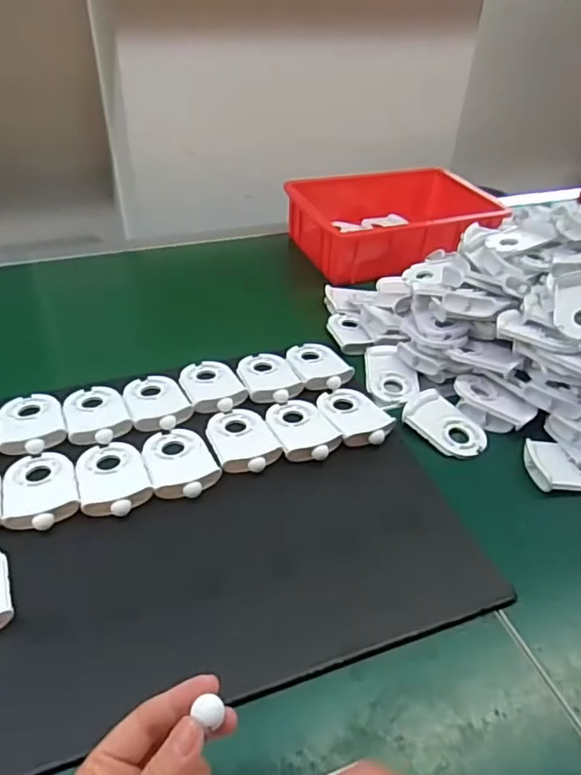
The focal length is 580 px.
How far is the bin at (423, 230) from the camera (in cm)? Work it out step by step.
Endpoints: (288, 235), (509, 215)
Real span ≈ 34.8 cm
Apparent span = √((509 - 288)² + (235 - 215)²) = 222 px
Depth = focal length × real span / apparent span = 580 × 34.8 / 222 = 90.9 cm
